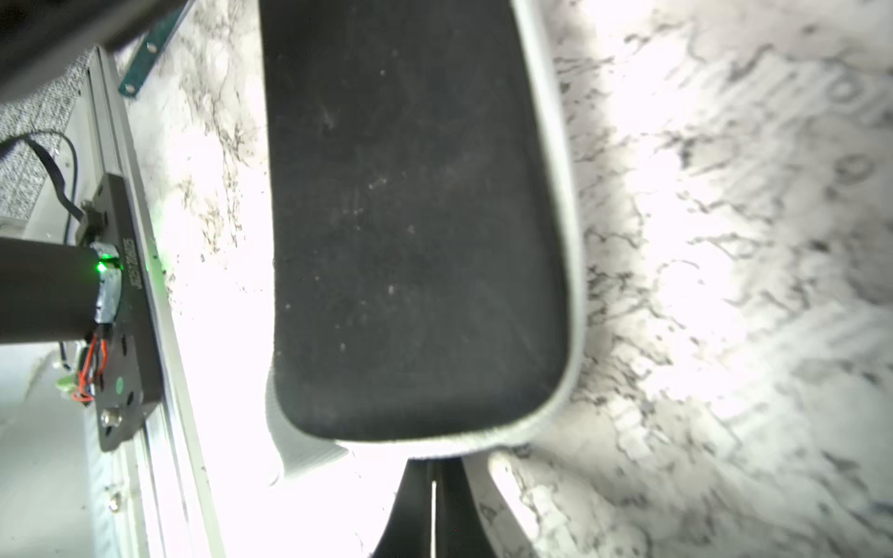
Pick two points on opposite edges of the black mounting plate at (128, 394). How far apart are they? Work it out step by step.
True size ≈ 16.7 cm
Opposite edges: (127, 193), (129, 439)
Apparent size = √((129 − 127)² + (439 − 193)²) = 246 px
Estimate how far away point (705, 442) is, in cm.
7.1
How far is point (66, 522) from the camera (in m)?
0.231
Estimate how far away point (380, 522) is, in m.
0.107
